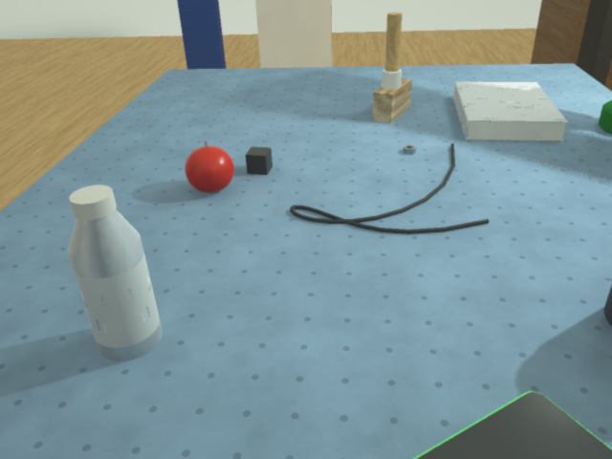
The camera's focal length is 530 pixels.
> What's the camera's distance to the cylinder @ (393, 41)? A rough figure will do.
34 inches
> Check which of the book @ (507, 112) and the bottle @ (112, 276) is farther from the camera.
the book
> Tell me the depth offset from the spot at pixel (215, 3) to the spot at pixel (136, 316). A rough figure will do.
-87 inches
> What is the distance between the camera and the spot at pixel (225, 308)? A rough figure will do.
19 inches
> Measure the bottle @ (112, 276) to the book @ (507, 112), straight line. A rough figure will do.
26 inches
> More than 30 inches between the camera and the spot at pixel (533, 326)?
no
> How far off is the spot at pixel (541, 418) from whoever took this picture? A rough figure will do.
14 inches
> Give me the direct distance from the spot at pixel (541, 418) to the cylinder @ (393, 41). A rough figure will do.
26 inches
